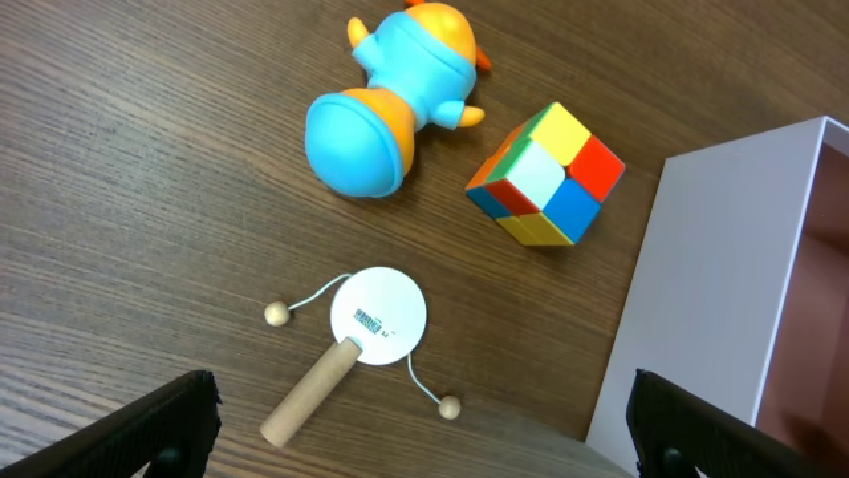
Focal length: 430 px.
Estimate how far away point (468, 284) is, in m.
0.24
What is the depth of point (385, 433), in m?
0.23
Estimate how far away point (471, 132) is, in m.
0.25
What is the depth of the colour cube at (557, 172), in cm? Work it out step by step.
Real size ≈ 6.4 cm
Endpoints: (507, 228), (590, 136)
Apparent size = √((590 − 507)² + (228 − 136)²) = 124 px
Distance = focal length × real size / apparent size = 430 × 6.4 / 124 = 22.2 cm
